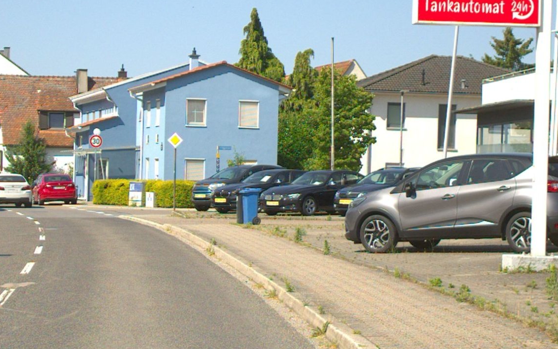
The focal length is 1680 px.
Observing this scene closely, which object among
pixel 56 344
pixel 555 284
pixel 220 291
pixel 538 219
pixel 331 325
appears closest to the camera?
pixel 56 344

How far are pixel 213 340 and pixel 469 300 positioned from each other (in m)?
3.88

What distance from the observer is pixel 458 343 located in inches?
533

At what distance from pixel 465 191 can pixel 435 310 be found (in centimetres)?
1029

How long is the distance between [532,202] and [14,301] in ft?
33.2

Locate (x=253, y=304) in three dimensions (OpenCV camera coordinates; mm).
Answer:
(-278, 1426, 18626)

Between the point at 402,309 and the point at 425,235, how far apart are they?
10.4 meters

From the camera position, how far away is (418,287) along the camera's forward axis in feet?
64.2

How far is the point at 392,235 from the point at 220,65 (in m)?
51.4

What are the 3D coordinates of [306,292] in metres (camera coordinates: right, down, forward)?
(0.31, 1.31, 18.96)

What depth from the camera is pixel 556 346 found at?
13446 mm

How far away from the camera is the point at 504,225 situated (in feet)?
86.3

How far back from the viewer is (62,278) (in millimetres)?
22705

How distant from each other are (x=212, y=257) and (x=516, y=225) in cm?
518

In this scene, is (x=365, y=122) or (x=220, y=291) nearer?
(x=220, y=291)

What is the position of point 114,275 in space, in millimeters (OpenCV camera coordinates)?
(-2309, 1406, 23536)

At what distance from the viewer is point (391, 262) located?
24.1 m

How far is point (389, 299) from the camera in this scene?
18.1 metres

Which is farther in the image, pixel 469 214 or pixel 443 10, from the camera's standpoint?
pixel 469 214

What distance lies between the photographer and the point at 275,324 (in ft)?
53.6

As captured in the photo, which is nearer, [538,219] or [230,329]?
[230,329]

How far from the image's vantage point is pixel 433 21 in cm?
2149

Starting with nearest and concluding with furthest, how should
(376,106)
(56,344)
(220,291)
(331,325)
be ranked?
(56,344) → (331,325) → (220,291) → (376,106)
